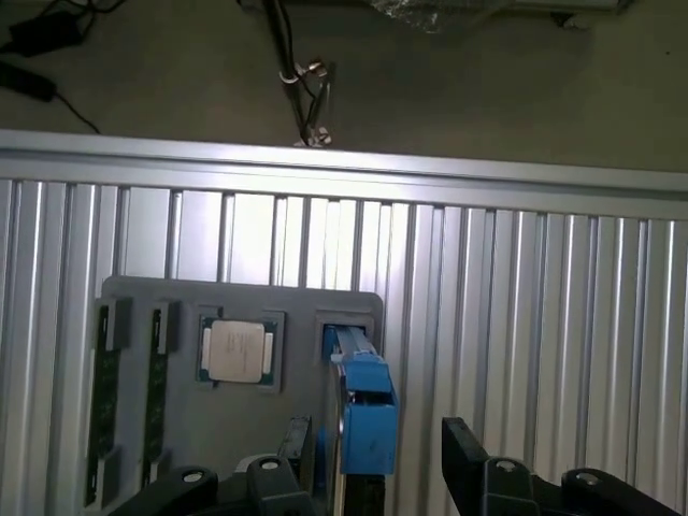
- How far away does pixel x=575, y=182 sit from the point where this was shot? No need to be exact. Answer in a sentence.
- In this image, the depth of pixel x=575, y=182 is roughly 321 mm.
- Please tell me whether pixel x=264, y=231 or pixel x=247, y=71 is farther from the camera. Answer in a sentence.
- From the camera's viewpoint, the farther of pixel x=264, y=231 and pixel x=247, y=71 is pixel x=247, y=71.
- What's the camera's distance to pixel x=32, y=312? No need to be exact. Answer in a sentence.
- From where the picture was taken, pixel x=32, y=312 is about 310 mm away.
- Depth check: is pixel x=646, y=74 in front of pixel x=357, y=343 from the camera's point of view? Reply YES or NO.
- NO
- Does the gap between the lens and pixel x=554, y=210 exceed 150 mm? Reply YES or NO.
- YES
